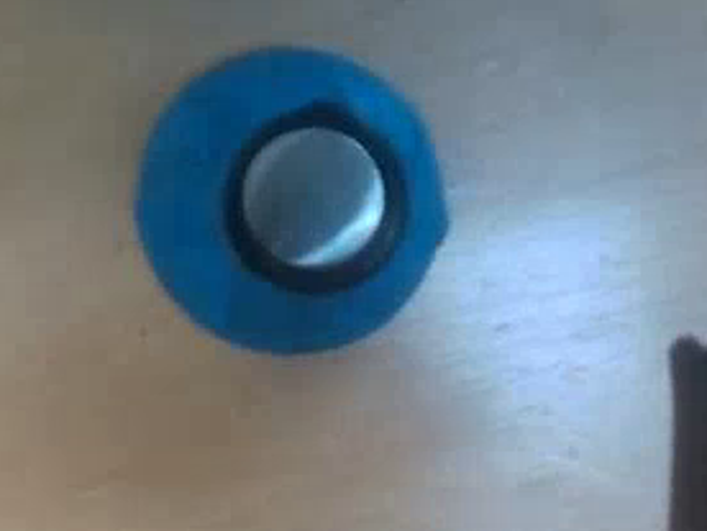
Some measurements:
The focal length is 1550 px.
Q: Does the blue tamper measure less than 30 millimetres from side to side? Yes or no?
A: no
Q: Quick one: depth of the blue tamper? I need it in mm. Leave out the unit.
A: 194
